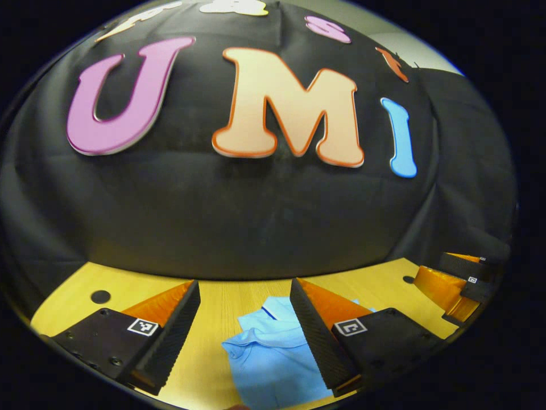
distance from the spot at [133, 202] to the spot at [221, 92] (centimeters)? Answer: ~29.3 cm
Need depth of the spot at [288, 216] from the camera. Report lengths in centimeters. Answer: ~37.0 cm
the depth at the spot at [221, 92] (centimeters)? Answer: ~26.6 cm
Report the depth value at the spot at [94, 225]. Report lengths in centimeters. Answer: ~25.4 cm
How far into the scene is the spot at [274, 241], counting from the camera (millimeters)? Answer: ~381 mm
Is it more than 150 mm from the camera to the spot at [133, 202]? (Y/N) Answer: Y
